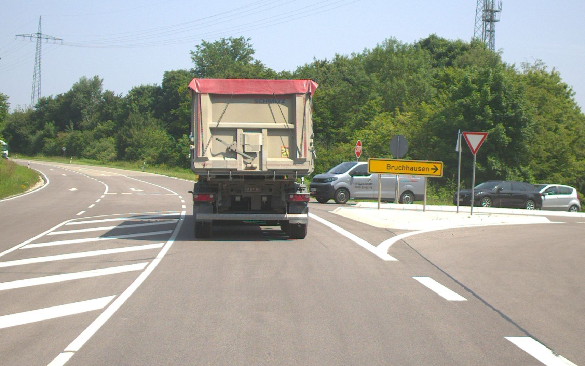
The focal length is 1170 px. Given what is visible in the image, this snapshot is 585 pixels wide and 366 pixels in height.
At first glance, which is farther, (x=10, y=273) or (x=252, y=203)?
(x=252, y=203)

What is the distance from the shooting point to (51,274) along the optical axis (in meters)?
16.4

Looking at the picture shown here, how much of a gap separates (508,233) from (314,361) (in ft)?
69.5

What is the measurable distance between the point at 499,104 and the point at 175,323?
57656mm

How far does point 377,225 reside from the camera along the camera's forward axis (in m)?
30.6

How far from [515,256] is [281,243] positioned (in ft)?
15.7

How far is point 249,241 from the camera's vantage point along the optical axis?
24.2m

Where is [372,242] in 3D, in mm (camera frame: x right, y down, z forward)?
(1656, 1230, 24279)

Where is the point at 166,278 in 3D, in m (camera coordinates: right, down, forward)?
(-1.72, 1.29, 15.97)

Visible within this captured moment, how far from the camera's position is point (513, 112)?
219 ft

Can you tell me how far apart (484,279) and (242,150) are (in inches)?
323

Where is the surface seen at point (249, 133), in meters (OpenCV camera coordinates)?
(-0.88, -1.00, 23.81)

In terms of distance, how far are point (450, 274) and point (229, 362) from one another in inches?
340

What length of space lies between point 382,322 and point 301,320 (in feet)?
2.66

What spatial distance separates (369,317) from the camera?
1198 centimetres

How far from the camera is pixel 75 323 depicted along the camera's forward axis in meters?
11.3

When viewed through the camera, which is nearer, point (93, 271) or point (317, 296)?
point (317, 296)

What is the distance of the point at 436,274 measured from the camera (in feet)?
57.0

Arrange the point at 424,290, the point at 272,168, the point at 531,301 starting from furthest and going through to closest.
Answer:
1. the point at 272,168
2. the point at 424,290
3. the point at 531,301

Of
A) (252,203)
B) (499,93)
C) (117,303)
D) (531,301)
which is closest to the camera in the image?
(117,303)

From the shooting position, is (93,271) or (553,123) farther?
(553,123)

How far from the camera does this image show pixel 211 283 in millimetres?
15570

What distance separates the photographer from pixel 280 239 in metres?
24.8
